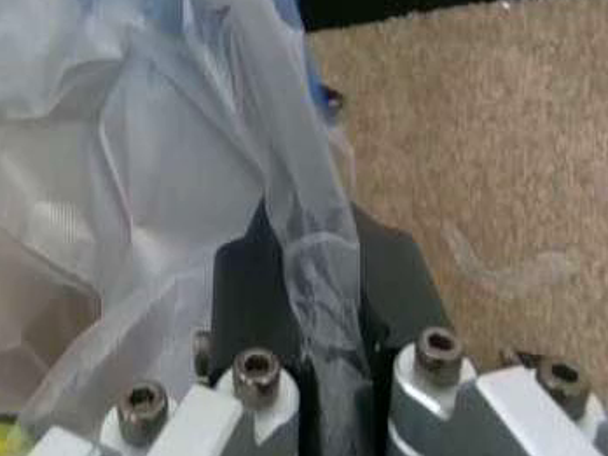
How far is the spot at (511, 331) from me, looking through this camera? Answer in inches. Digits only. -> 14.4
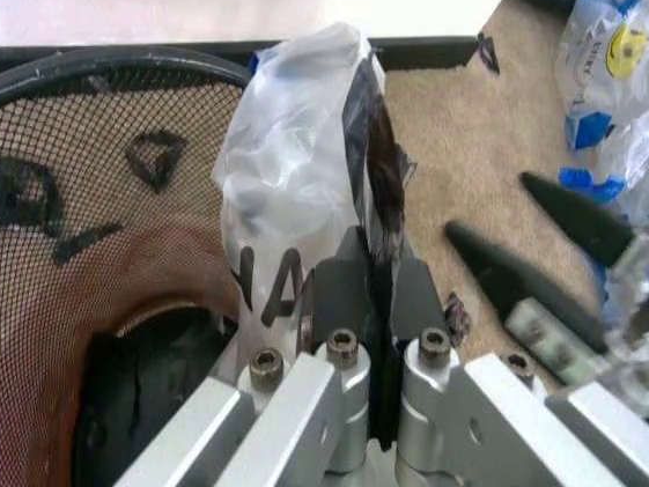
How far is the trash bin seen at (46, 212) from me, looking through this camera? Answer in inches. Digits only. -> 15.2
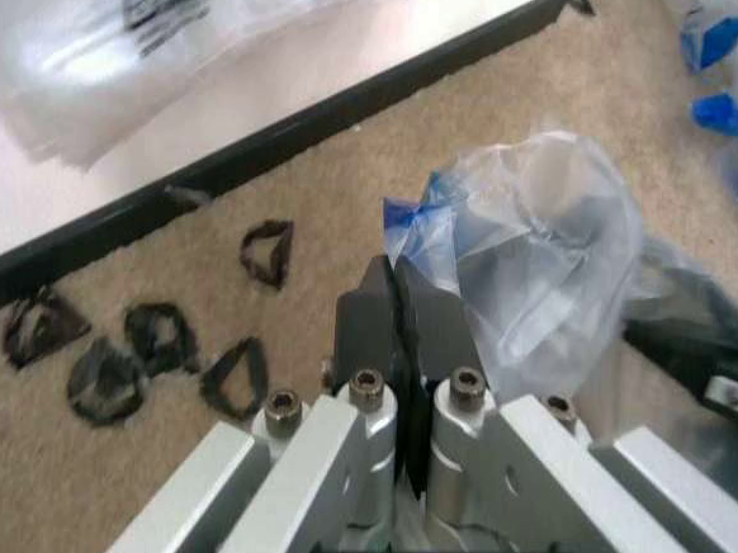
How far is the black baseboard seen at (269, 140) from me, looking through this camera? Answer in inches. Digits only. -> 17.4
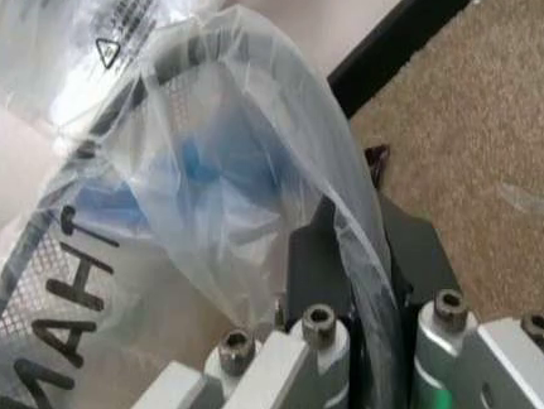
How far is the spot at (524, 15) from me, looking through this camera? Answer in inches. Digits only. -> 13.7
